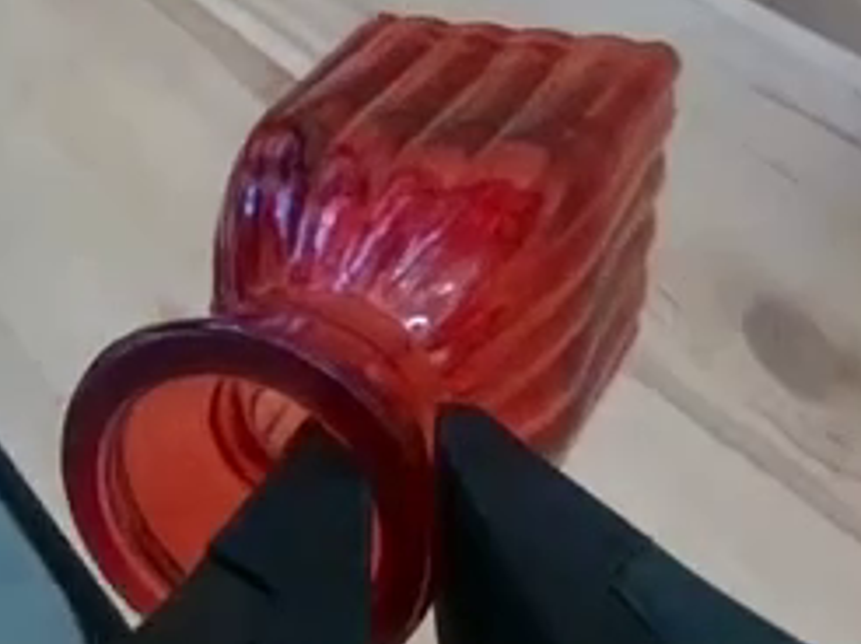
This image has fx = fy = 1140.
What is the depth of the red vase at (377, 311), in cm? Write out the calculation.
Real span: about 5.0 cm
Endpoints: (225, 207), (569, 442)
Apparent span = sqrt((569 - 225)^2 + (442 - 207)^2) = 417 px
Depth = focal length * real span / apparent span = 1140 * 5.0 / 417 = 13.7 cm
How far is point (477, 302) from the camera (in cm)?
12.2
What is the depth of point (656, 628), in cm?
6.4
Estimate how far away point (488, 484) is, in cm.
8.6
